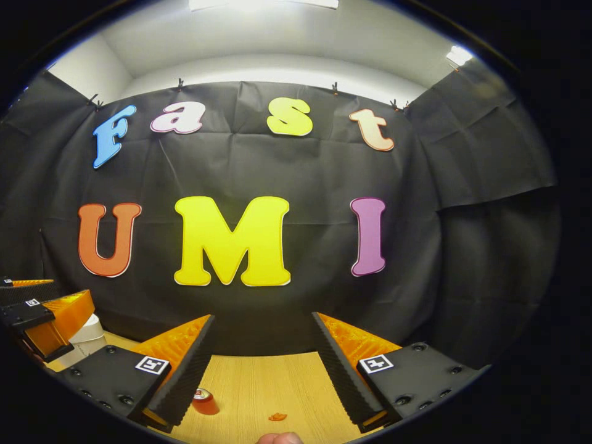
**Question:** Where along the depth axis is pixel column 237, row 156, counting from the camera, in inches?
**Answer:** 24.9 in.

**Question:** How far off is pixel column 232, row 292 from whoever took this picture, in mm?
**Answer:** 530 mm.

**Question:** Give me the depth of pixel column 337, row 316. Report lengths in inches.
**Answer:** 24.8 in.

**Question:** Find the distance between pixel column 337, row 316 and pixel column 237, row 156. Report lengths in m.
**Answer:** 0.733 m.

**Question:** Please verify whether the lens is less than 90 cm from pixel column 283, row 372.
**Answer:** Yes.

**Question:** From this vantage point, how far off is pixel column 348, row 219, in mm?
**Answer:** 671 mm.

